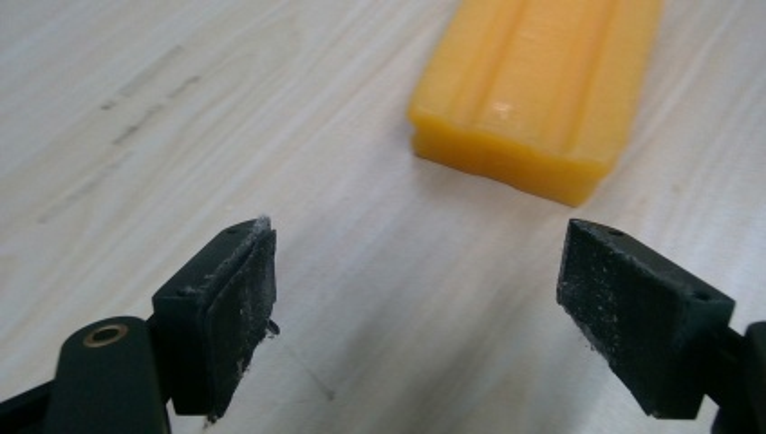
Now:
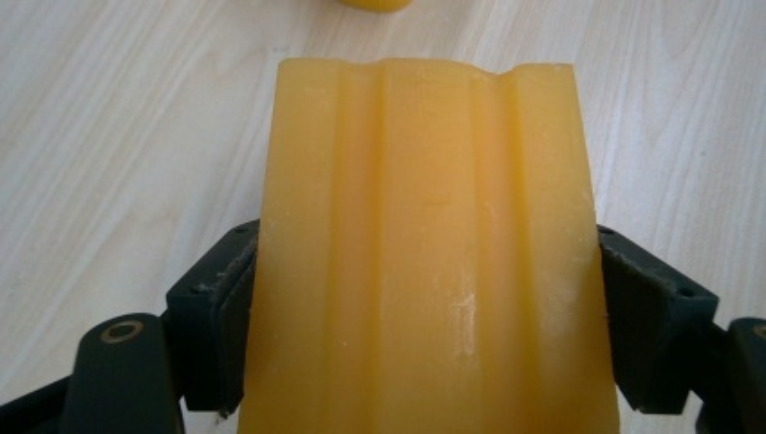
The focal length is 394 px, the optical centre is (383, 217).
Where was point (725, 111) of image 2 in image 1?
out of view
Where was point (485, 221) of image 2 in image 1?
out of view
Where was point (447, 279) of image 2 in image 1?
out of view
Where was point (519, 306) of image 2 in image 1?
out of view
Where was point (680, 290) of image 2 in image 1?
on the gripper
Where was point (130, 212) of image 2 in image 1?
out of view
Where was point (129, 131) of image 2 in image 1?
out of view
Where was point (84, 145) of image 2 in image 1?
out of view
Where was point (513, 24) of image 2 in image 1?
out of view
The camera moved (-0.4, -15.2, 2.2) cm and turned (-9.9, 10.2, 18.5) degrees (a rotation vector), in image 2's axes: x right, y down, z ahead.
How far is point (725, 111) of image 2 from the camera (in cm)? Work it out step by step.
Match in image 1: out of view, so can't triangulate
Depth by eye: about 15.9 cm
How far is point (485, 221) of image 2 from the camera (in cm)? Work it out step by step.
Match in image 1: out of view, so can't triangulate
Depth by eye: about 7.8 cm
